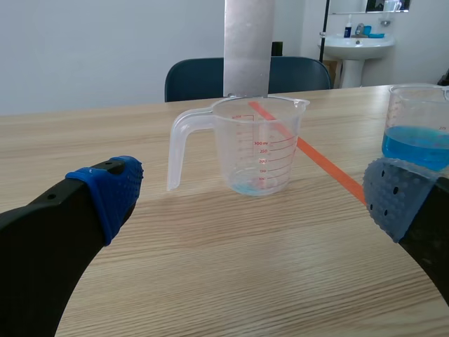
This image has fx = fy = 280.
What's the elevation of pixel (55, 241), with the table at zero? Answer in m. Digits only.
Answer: 0.117
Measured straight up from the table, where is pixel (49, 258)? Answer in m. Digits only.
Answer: 0.115
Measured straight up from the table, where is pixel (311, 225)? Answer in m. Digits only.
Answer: 0.000
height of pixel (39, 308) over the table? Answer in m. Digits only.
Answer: 0.106
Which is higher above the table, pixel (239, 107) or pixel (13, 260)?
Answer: pixel (13, 260)
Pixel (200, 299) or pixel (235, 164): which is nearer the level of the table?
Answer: pixel (200, 299)
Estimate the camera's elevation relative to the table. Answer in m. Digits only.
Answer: 0.166
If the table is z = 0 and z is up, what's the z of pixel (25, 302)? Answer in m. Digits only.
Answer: 0.111
